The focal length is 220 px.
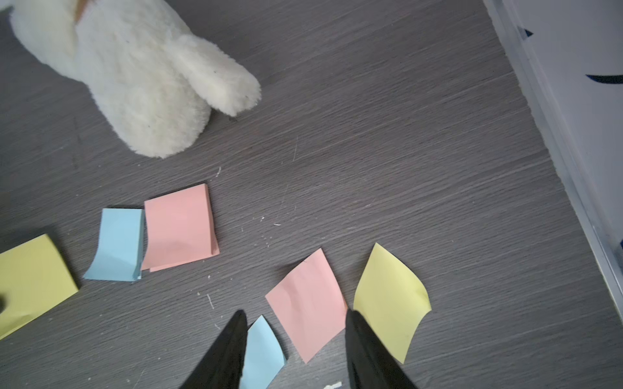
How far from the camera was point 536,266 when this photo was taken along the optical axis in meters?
0.212

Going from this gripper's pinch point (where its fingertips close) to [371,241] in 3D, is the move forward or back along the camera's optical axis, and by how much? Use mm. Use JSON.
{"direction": "forward", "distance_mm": 138}

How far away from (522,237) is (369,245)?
0.148 meters

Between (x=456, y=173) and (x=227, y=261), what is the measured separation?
26.4cm

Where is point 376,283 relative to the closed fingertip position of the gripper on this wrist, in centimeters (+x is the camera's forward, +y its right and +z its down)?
(12.7, 7.8, 3.2)

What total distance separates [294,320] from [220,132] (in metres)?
0.214

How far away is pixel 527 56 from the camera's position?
0.761 ft

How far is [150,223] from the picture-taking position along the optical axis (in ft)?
0.844

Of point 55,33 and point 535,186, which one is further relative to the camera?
point 535,186

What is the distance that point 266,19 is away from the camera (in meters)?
0.267

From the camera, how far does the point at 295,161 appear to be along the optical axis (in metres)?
0.250

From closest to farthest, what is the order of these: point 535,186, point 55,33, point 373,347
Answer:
1. point 373,347
2. point 55,33
3. point 535,186

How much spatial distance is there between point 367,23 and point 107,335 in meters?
0.462

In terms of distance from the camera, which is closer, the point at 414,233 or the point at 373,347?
the point at 373,347

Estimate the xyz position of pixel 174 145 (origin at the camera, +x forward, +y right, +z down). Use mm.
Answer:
(205, -118, -45)

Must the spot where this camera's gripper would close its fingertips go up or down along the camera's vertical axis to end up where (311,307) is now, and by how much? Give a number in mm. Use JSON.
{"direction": "down", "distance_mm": 57}

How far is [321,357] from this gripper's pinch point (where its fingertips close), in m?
0.174

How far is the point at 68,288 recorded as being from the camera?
260 millimetres

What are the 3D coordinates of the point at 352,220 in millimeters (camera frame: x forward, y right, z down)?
(237, 57, 24)

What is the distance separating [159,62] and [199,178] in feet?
0.405

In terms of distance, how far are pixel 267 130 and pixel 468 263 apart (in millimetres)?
251

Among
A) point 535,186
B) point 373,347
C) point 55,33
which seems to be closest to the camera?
point 373,347

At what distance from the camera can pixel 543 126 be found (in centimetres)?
22.2

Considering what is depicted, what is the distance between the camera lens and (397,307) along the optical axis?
21.6cm

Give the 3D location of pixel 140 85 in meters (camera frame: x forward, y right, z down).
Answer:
(0.170, -0.124, -0.081)

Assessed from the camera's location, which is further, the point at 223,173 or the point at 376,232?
the point at 223,173

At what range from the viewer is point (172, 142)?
0.201m
